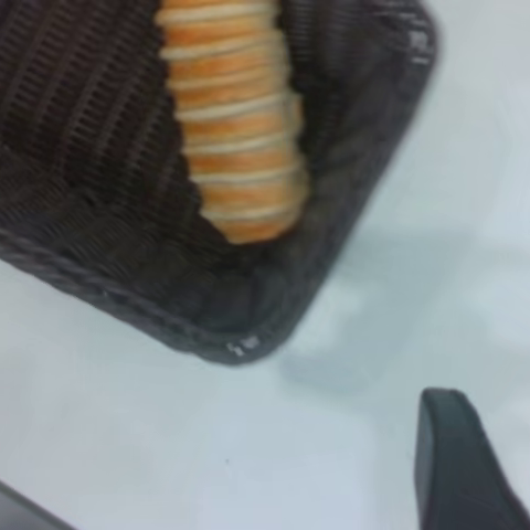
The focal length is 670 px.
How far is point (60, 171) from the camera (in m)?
0.407
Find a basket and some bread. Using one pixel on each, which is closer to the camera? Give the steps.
Basket: at (56, 166), depth ≈ 40.8 cm
Bread: at (239, 107), depth ≈ 33.1 cm
Compare the depths: 33.1 < 40.8
Answer: bread
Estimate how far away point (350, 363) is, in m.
0.414
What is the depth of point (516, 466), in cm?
41.0
